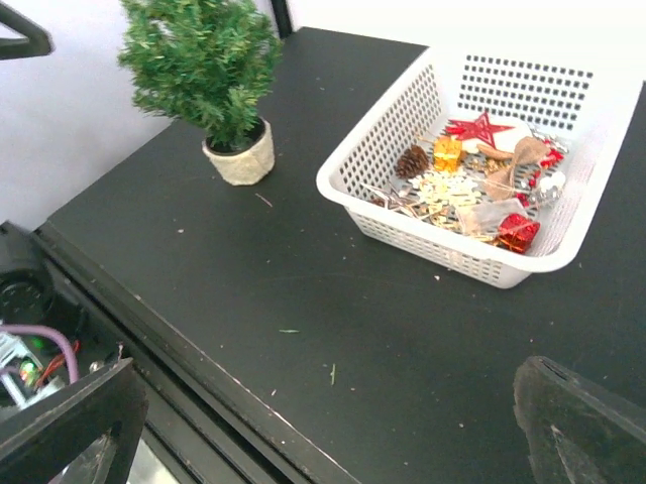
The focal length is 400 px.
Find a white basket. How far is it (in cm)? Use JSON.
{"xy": [581, 103], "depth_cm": 50.9}
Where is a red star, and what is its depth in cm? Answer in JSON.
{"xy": [467, 130], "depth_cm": 55.6}
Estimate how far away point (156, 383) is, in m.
0.437
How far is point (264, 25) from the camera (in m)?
0.512
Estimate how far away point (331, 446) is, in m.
0.365
